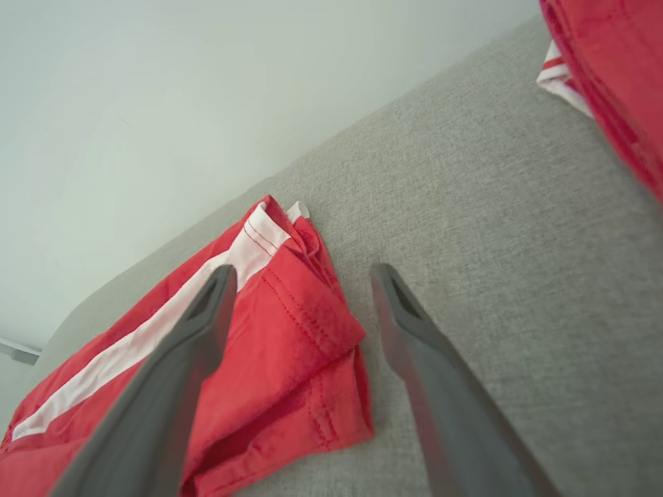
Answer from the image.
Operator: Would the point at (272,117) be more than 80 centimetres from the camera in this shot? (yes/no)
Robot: No.
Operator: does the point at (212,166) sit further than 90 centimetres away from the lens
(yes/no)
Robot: No.
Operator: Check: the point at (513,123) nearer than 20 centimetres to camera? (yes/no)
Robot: Yes.
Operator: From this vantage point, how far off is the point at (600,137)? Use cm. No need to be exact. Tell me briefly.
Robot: Estimated at 13 centimetres.
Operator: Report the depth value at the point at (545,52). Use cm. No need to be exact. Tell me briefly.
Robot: Close to 17 centimetres.
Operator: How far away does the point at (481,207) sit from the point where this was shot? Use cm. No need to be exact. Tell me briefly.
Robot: I'd estimate 14 centimetres.
